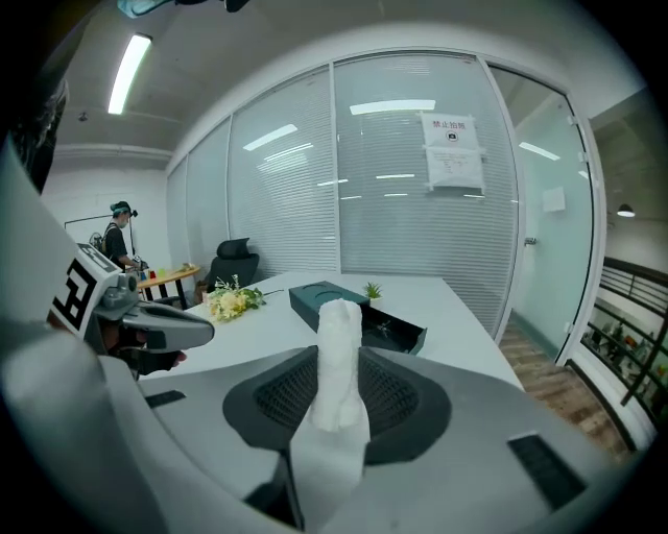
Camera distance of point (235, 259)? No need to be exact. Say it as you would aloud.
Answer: one thousand one hundred sixty millimetres
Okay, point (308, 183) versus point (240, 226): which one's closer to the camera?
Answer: point (308, 183)
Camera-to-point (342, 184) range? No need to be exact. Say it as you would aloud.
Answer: nine hundred twenty-seven millimetres
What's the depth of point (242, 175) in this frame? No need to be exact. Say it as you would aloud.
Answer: one thousand one hundred seventy-eight millimetres
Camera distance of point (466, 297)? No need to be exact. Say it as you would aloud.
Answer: eight hundred six millimetres
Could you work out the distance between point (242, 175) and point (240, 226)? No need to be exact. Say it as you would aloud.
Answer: four hundred seventy millimetres
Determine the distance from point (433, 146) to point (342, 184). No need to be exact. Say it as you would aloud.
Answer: five hundred ninety-eight millimetres
